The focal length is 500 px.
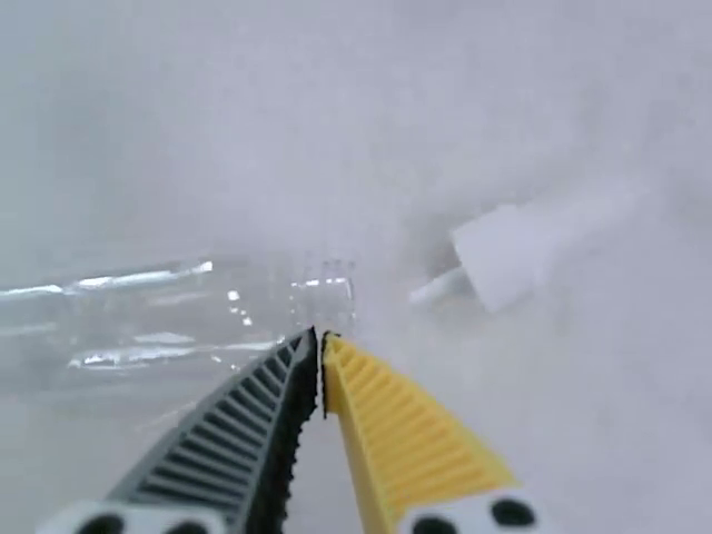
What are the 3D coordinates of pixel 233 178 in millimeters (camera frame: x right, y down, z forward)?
(-41, -29, 163)

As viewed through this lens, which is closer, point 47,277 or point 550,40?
point 550,40

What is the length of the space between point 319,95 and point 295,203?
33 millimetres

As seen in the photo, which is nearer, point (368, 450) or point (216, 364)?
point (368, 450)

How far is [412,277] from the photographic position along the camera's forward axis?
0.506 feet

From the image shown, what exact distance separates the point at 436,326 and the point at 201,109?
10.2cm

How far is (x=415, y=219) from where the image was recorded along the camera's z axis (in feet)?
0.494

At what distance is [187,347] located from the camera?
0.178 meters

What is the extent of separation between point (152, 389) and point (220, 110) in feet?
0.341

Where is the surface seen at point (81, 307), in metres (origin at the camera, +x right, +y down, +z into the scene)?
(-0.100, 0.014, 0.183)

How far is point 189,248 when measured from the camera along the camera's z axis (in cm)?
17.2

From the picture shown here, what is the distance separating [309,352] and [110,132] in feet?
0.358

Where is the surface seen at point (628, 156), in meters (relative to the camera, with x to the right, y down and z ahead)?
(0.071, -0.030, 0.133)

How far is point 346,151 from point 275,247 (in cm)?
3.9

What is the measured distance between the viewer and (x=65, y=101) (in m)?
0.174

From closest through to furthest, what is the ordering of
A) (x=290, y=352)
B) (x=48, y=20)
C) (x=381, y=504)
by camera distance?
(x=381, y=504) < (x=290, y=352) < (x=48, y=20)

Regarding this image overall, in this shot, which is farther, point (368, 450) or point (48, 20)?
point (48, 20)

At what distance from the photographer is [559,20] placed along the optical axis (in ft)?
0.430

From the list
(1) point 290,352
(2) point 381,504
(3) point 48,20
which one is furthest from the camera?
(3) point 48,20

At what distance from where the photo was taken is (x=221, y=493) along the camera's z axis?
3.18 inches

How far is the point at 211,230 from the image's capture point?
0.554ft

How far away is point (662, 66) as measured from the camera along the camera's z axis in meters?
0.127
